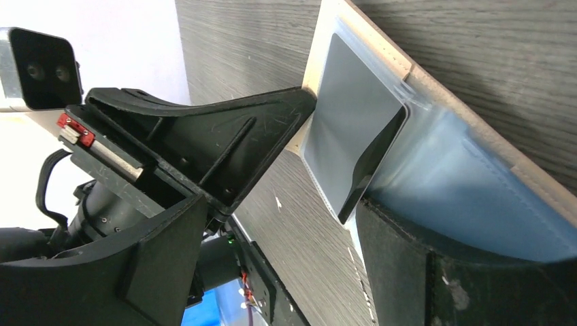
The camera is separated from the spot at (127, 245) by 8.1 centimetres.
From the viewpoint of this photo, the spot at (358, 189) is 13.5 centimetres away.
Measured in 3D, the distance from the spot at (232, 222) to the spot at (28, 219) is 40.3 centimetres.
Measured from the camera, the farther of the spot at (188, 112) and the spot at (232, 222) is the spot at (232, 222).
